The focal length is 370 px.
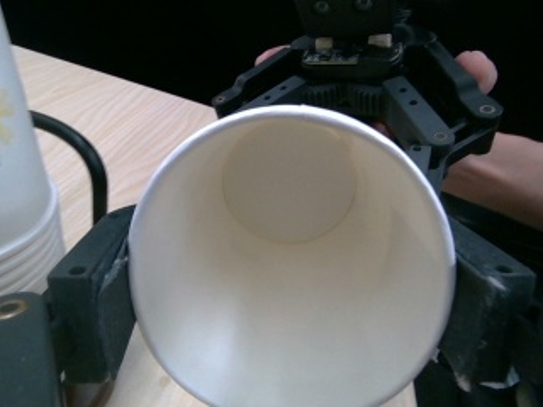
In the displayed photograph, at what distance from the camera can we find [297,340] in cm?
9.8

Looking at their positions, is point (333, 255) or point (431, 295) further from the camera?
point (333, 255)

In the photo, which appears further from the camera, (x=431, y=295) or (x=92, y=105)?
(x=92, y=105)

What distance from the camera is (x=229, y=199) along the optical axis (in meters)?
0.15

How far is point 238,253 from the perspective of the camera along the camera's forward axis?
0.13 m

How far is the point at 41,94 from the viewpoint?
42.6 cm

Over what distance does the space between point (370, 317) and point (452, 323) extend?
0.76 inches

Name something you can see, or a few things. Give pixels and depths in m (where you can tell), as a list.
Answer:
- cup (284, 280): 0.126 m
- black wire holder (97, 175)

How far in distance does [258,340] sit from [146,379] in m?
0.14

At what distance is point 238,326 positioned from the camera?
0.330 ft

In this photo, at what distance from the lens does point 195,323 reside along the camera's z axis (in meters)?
0.09

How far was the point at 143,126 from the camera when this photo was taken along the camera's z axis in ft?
1.42

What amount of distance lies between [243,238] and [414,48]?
0.13m

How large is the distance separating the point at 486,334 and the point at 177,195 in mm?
70

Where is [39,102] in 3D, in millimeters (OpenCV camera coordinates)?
(-272, -119, 407)

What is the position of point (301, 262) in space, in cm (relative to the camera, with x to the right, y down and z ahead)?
(1.0, 2.1, 13.5)

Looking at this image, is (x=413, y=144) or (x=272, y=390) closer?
(x=272, y=390)

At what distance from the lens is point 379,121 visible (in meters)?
0.19
